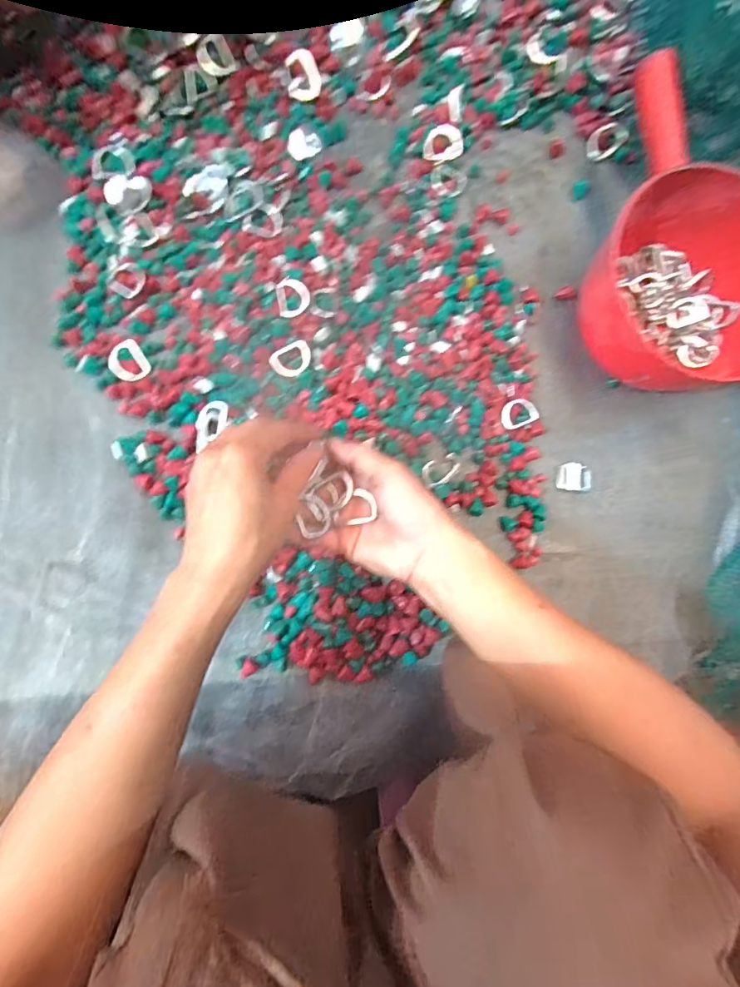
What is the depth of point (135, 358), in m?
0.428
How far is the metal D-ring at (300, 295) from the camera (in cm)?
43.5
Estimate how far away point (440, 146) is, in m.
0.455
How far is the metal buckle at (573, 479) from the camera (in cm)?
46.1
